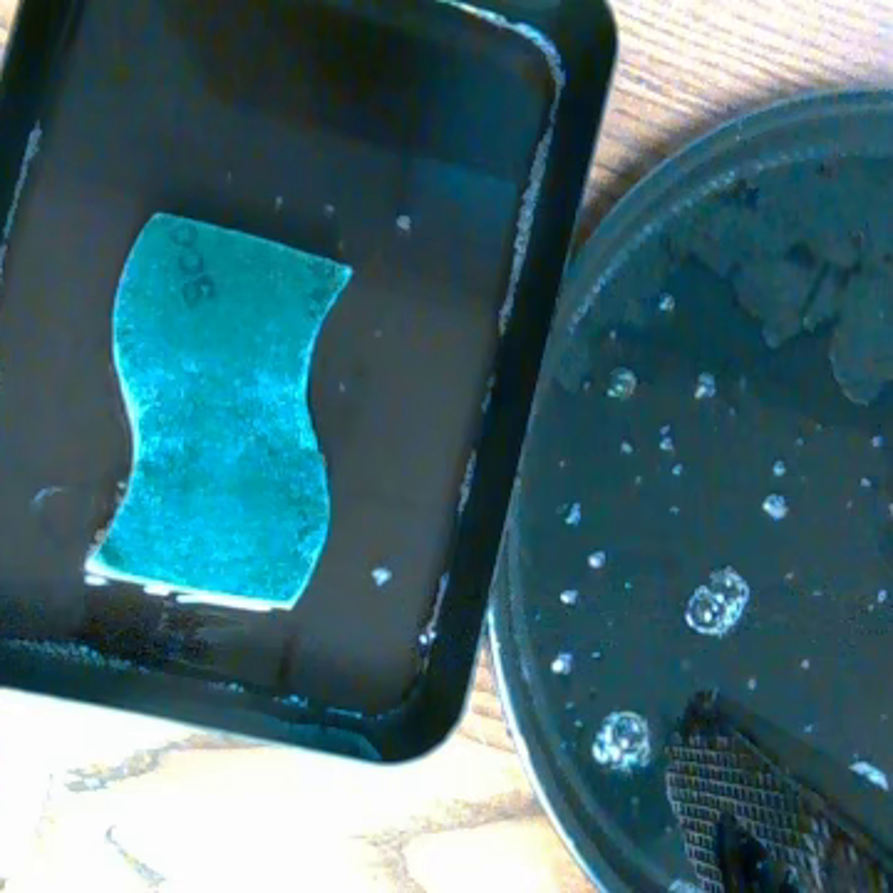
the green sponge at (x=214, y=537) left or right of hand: left
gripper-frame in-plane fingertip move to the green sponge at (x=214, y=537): 1.5 inches left / 3.0 inches down
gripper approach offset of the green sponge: 6.4 inches
